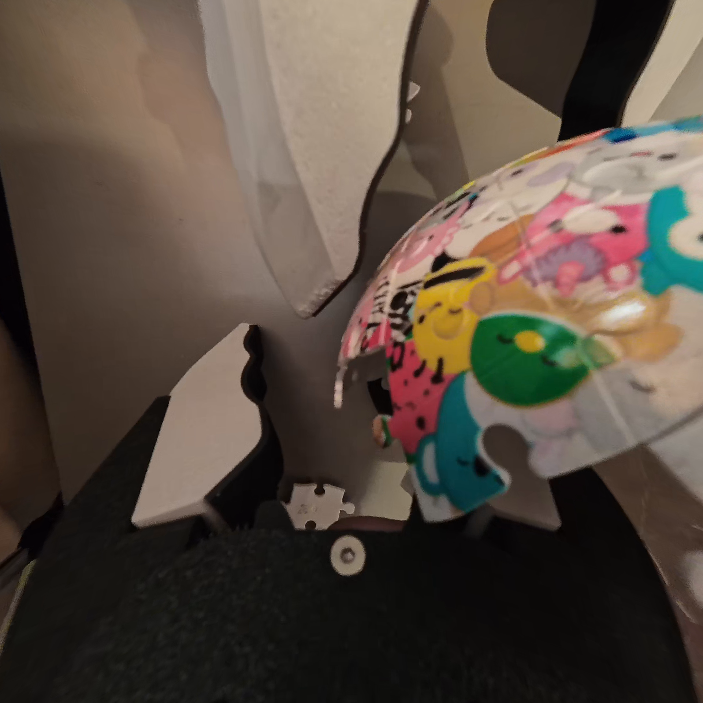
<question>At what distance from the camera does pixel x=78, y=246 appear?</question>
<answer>12.9 cm.</answer>
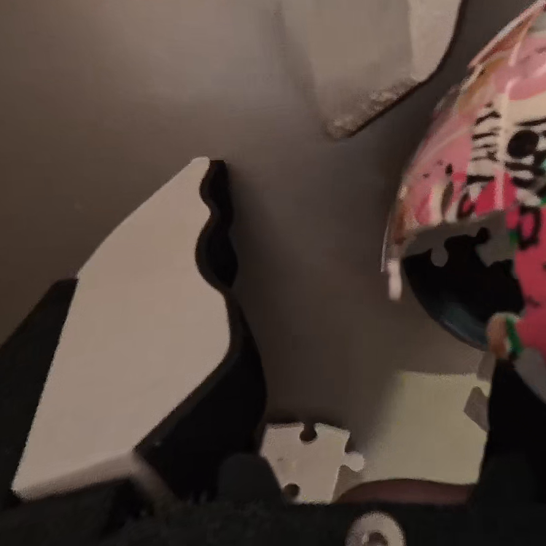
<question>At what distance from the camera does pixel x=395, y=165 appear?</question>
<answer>14.5 cm.</answer>
